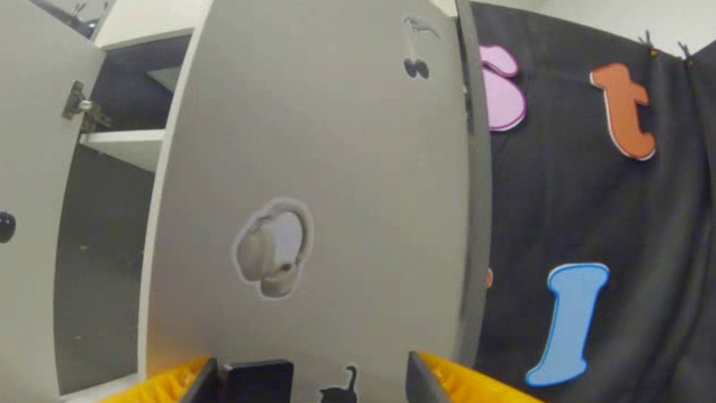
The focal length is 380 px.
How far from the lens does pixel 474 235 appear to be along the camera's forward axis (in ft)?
0.991

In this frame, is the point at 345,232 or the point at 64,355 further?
the point at 64,355

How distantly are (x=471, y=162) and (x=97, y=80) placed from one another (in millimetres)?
503

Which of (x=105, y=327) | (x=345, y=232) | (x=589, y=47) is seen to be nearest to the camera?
(x=345, y=232)

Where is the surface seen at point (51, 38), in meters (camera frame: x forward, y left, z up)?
(0.297, 0.378, 0.244)

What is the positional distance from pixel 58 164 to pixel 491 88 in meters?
0.795

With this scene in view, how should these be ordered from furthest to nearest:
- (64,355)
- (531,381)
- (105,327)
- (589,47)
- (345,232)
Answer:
(589,47), (531,381), (105,327), (64,355), (345,232)

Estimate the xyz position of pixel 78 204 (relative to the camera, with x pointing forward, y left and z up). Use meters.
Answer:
(0.403, 0.389, -0.004)

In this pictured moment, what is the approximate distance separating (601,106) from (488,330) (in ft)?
2.021

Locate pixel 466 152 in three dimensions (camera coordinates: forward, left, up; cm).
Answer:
(31.4, -9.8, 4.9)

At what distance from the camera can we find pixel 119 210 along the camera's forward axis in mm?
489

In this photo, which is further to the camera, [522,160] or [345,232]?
[522,160]

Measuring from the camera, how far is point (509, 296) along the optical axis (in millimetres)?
661

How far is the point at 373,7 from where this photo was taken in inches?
9.53

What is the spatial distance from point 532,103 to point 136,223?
2.702ft

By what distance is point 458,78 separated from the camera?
32.5 centimetres

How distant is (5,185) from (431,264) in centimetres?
46.3

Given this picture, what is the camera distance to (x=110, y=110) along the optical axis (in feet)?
1.436

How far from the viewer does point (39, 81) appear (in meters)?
0.299

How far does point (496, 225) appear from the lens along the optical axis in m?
0.678

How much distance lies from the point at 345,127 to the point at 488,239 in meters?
0.172

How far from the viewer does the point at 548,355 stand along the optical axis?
0.643 meters

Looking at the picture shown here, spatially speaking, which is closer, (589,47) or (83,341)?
(83,341)
